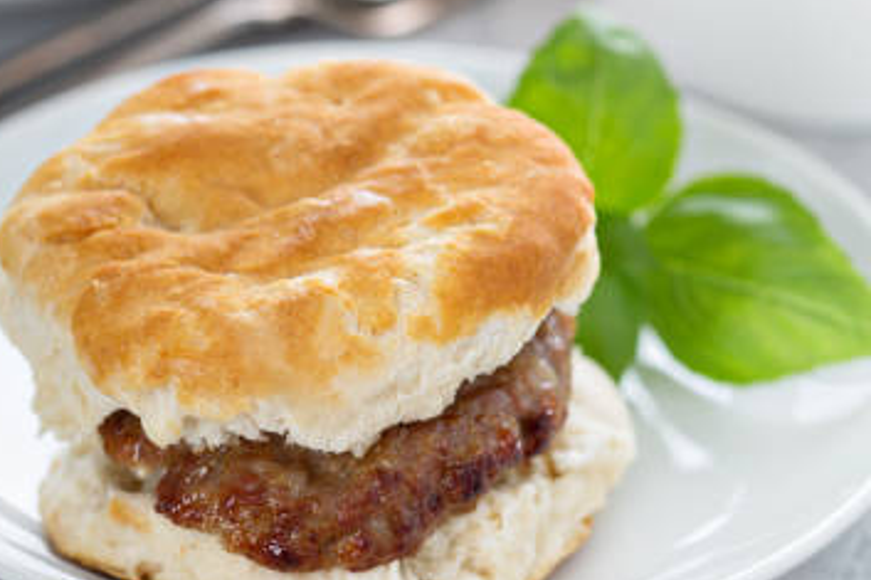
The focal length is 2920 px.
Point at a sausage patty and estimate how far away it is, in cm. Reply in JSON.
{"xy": [361, 487], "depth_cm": 38.6}
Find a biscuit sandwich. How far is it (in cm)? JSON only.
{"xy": [317, 346], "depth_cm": 38.0}
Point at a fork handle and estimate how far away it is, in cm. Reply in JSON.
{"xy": [102, 33], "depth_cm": 53.4}
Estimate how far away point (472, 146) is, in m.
0.409
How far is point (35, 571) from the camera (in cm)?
39.0
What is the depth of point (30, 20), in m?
0.565
